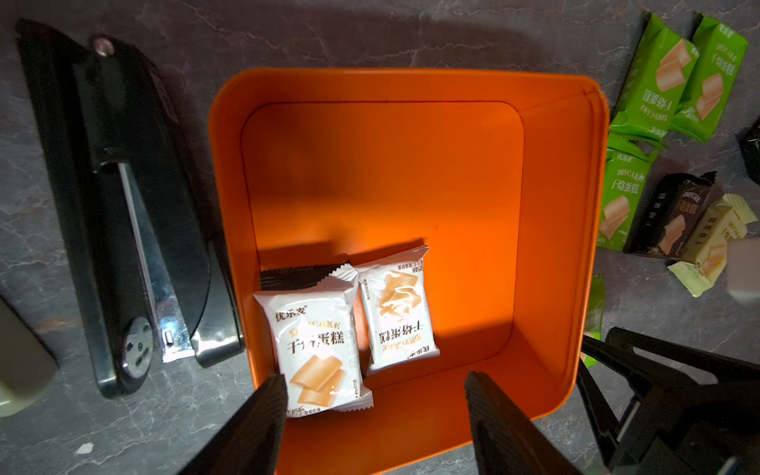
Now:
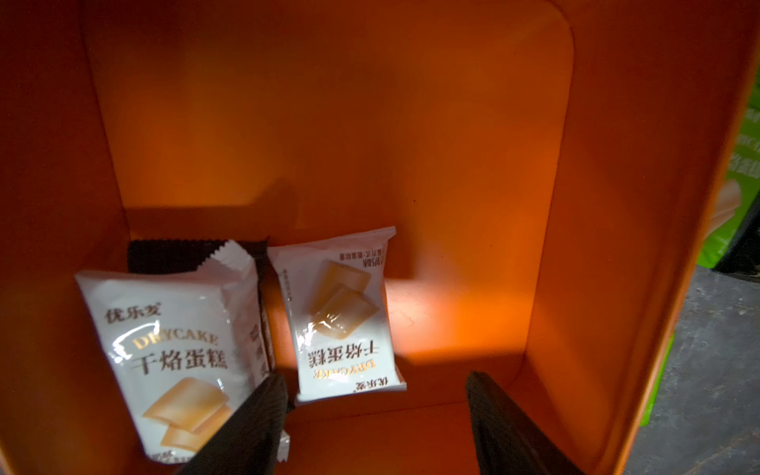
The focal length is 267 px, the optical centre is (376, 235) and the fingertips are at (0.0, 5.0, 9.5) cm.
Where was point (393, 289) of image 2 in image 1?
[428, 285]
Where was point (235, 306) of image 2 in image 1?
[350, 303]
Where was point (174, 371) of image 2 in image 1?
[310, 349]
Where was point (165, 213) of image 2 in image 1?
[283, 250]
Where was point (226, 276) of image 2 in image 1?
[343, 285]
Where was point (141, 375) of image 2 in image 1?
[291, 354]
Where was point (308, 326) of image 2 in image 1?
[379, 315]
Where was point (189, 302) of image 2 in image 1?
[323, 303]
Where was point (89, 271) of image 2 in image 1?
[259, 292]
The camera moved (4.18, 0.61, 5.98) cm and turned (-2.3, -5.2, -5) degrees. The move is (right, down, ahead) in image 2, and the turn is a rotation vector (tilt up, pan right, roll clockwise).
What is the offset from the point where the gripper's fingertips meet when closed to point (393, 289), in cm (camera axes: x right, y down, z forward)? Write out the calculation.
In image 1: (428, 285)
Lens distortion: small
With the camera's turn undone = (428, 285) rotated by (2.3, 5.2, 5) degrees = (449, 280)
Shift in x = 449 - 393 = 56 px
Pixels from centre = 449 - 376 = 73 px
Depth = (focal length × move right - pixels from centre × move ahead) / shift = (267 × 4.18 - 73 × 5.98) / 56 = (1116.06 - 436.54) / 56 = 679.52 / 56 = 12.1 cm
Right of the camera ≈ 0.8 cm
Down from the camera ≈ 2.3 cm
From the fingertips = (right, down, depth) - fingertips = (0.8, 2.3, 12.1) - (0.0, 5.0, 9.5) = (0.8, -2.7, 2.6) cm
If I closed now, would that point be between the fingertips? no
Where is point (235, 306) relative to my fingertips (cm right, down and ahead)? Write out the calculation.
In image 1: (350, 303)
Lens distortion: small
With the camera's turn undone = (350, 303) rotated by (2.3, 5.2, 5) degrees = (369, 290)
Shift in x = 369 - 235 = 134 px
Pixels from centre = 369 - 376 = -7 px
Depth = (focal length × move right - pixels from centre × move ahead) / shift = (267 × 4.18 - (-7) × 5.98) / 134 = (1116.06 - (-41.86)) / 134 = 1157.92 / 134 = 8.6 cm
Right of the camera = (x - centre x) × depth / focal length = (235 - 376) × 8.6 / 267 = -4.5 cm
Down from the camera = (y - centre y) × depth / focal length = (306 - 235) × 8.6 / 267 = 2.3 cm
From the fingertips = (right, down, depth) - fingertips = (-4.5, 2.3, 8.6) - (0.0, 5.0, 9.5) = (-4.5, -2.7, -0.9) cm
If I closed now, would that point be between the fingertips? no
